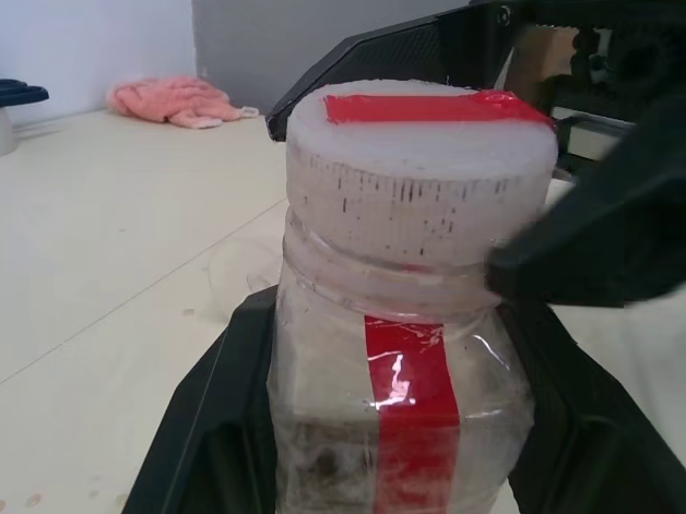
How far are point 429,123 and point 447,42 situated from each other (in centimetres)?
5.7

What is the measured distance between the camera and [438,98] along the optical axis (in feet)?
0.22

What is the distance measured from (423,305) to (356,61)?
0.06 metres

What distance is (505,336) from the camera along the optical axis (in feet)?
0.22

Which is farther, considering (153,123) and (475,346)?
(153,123)

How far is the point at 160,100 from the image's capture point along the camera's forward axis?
61.3 centimetres

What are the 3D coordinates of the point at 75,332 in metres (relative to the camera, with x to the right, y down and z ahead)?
(-0.155, 0.044, 0.245)

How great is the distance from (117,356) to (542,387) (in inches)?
9.10

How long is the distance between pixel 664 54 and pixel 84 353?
0.27 metres

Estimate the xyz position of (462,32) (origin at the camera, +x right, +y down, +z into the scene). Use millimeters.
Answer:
(30, -56, 106)

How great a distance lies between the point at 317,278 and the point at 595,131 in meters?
0.08

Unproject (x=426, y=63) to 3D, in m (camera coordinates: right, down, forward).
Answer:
(0.020, -0.047, 0.104)

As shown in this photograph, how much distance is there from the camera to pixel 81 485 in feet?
0.57

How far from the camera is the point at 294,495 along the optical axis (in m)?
0.07

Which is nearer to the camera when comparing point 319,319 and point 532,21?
point 319,319

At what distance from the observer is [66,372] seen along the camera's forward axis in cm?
22.0

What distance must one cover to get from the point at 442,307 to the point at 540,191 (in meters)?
0.02

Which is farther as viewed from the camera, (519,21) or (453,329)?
(519,21)

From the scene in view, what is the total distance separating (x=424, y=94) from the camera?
70 millimetres

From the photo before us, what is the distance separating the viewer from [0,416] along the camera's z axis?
20.0cm

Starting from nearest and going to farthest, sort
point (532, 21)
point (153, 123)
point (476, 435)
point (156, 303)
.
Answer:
point (476, 435), point (532, 21), point (156, 303), point (153, 123)

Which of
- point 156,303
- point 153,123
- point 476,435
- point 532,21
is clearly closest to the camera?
point 476,435

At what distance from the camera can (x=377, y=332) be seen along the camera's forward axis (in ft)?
0.20
